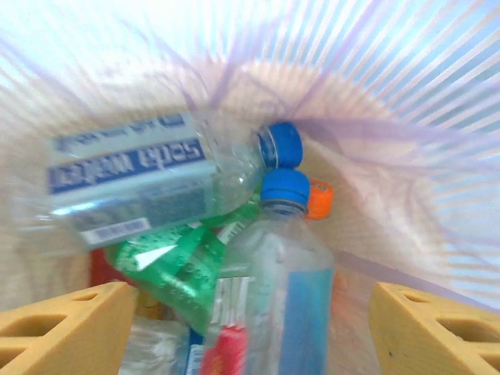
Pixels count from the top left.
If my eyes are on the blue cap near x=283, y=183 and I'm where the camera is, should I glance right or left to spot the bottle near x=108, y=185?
left
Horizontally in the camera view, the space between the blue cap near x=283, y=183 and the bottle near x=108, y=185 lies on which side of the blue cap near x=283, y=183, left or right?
left
